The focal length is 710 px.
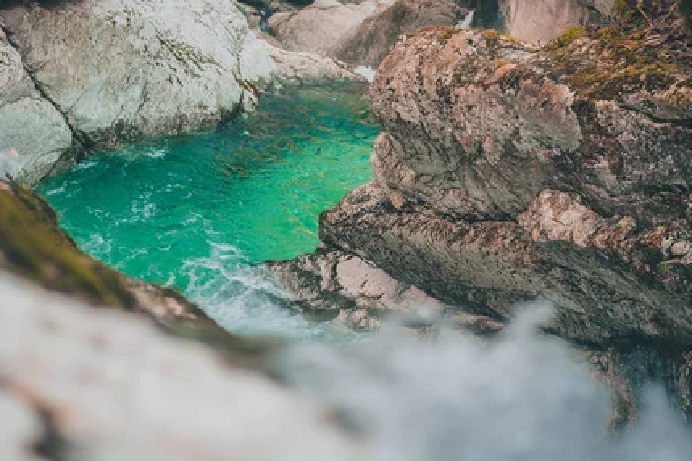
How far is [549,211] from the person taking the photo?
25.4ft

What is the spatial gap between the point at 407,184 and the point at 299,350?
6563mm

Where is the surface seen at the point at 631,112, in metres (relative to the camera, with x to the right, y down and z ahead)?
(2.80, -1.16, 6.89)

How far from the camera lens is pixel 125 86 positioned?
16362mm

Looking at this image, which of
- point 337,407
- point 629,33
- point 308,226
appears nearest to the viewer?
point 337,407

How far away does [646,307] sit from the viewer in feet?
24.2

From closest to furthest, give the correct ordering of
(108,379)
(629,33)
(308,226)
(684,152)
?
(108,379)
(684,152)
(629,33)
(308,226)

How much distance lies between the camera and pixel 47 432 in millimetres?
2044

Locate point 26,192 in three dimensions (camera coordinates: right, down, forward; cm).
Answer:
(-161, -19, 362)

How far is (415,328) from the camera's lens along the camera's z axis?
969cm

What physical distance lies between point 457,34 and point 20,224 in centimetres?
710

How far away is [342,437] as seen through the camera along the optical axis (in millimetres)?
2506

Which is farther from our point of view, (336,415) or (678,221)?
(678,221)

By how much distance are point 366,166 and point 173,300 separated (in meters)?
14.3

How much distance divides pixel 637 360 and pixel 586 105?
9.38 feet

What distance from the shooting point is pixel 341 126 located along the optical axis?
19823 mm

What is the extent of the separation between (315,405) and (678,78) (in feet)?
18.5

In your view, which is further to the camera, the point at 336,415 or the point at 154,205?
the point at 154,205

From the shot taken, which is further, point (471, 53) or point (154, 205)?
point (154, 205)

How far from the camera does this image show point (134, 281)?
341cm

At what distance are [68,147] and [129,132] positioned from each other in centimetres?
183

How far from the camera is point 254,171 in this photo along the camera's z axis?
16.9 meters

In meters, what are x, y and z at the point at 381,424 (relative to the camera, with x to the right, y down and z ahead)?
(0.15, 0.80, 2.98)
